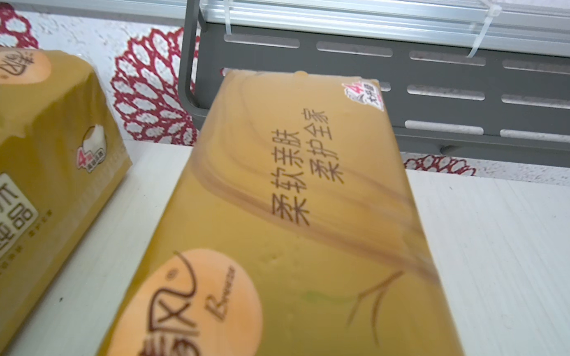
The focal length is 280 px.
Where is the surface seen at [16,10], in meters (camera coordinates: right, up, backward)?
(-0.293, 0.170, -0.317)

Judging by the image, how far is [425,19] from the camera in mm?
270

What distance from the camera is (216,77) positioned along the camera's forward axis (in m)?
0.273

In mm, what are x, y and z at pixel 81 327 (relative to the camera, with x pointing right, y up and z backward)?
(-94, -65, -122)

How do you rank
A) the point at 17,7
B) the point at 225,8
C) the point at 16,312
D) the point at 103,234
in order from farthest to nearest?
1. the point at 17,7
2. the point at 225,8
3. the point at 103,234
4. the point at 16,312

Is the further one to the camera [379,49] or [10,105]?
[379,49]

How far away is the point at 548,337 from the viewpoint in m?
0.129

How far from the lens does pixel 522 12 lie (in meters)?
0.260

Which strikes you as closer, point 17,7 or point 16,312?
point 16,312

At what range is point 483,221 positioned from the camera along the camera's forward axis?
180 mm

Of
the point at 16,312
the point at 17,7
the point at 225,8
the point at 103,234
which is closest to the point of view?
the point at 16,312

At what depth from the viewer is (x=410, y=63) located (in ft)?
0.914

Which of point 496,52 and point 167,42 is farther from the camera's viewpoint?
point 167,42

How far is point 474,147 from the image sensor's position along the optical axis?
0.262m

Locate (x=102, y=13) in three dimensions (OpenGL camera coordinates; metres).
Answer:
(-0.196, 0.164, -0.313)

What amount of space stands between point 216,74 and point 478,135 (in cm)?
25.8

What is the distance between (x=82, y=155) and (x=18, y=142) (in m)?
0.034

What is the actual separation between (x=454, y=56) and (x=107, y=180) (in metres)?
0.315

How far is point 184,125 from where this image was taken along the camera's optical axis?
399 mm

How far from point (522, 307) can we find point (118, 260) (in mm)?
215

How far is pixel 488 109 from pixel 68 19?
0.448 m

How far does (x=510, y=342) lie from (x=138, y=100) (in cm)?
42.8

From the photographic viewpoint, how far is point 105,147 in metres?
0.166
